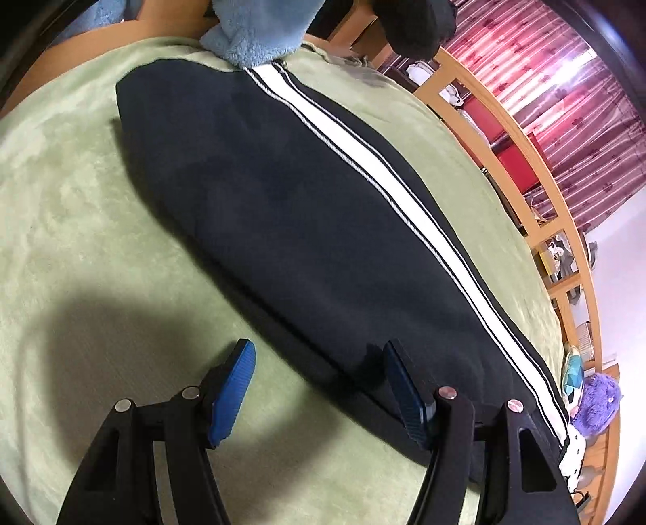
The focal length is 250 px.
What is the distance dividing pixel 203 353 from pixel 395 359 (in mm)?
92

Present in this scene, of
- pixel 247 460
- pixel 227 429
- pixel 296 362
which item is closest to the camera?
pixel 227 429

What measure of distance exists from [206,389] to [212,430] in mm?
17

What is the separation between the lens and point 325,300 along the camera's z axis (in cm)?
13.6

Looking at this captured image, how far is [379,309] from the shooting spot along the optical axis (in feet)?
0.49

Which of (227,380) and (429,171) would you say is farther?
(429,171)

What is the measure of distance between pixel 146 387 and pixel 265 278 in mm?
84

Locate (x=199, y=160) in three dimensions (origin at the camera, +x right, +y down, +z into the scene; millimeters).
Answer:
(-74, -74, 127)

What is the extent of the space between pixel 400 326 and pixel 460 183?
1.634 feet

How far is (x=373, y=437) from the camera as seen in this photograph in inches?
5.49

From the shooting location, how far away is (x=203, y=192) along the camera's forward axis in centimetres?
12.3

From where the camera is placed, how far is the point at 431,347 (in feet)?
0.52

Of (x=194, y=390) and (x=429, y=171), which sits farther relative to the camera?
(x=429, y=171)

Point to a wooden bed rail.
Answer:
(541, 177)

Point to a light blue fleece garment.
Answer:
(258, 32)

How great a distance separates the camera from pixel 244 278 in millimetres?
124

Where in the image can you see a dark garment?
(416, 24)

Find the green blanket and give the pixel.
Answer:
(81, 242)

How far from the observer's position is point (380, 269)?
0.16 m

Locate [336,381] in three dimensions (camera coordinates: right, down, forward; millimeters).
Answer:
(9, 57, 133)

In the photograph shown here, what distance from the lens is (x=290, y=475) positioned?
0.10 metres
